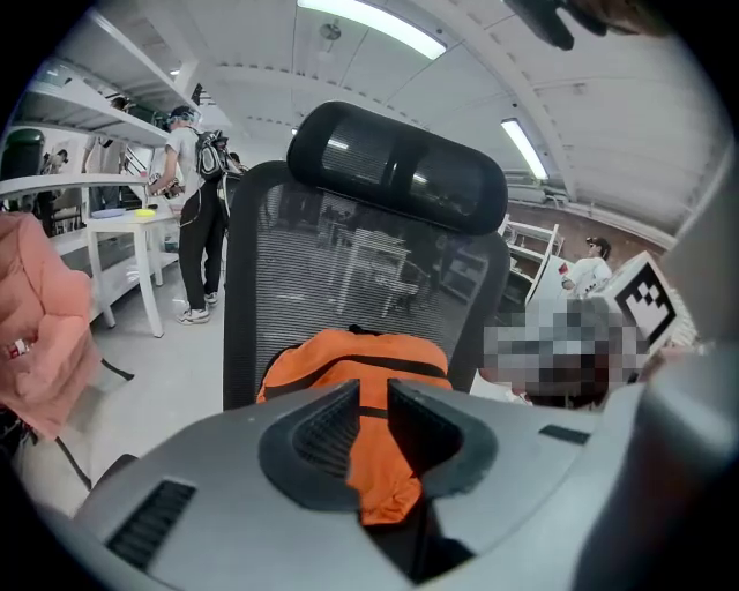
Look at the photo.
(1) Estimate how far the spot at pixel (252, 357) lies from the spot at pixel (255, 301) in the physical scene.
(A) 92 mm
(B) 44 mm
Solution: A
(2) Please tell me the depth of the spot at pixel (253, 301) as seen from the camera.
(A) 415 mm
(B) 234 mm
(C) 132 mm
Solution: B
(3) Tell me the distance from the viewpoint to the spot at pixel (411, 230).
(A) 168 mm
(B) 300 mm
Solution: B
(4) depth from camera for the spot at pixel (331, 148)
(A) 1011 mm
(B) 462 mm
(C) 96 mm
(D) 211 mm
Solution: D
